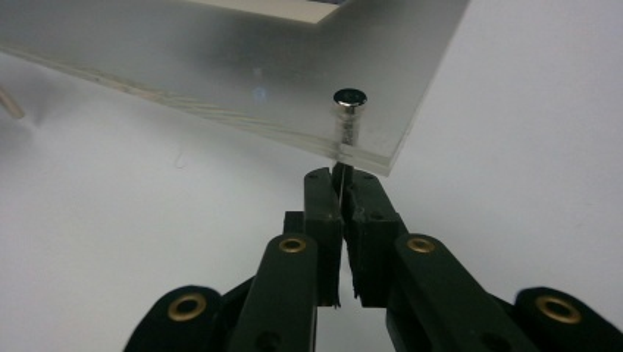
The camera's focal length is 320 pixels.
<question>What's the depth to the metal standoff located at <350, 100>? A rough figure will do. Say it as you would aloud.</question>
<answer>Eight centimetres.</answer>
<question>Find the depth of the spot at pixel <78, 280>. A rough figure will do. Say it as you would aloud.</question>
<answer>Fourteen centimetres.</answer>
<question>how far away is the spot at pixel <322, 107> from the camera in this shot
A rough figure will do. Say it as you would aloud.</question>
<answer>Seventeen centimetres.</answer>
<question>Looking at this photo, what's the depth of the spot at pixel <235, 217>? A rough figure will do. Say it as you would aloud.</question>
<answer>Fifteen centimetres.</answer>
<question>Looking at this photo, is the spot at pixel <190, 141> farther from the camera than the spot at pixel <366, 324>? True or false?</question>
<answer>True.</answer>
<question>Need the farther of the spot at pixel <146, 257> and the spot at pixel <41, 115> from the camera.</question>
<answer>The spot at pixel <41, 115>.</answer>
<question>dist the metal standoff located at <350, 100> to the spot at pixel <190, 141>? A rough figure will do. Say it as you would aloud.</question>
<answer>Thirteen centimetres.</answer>
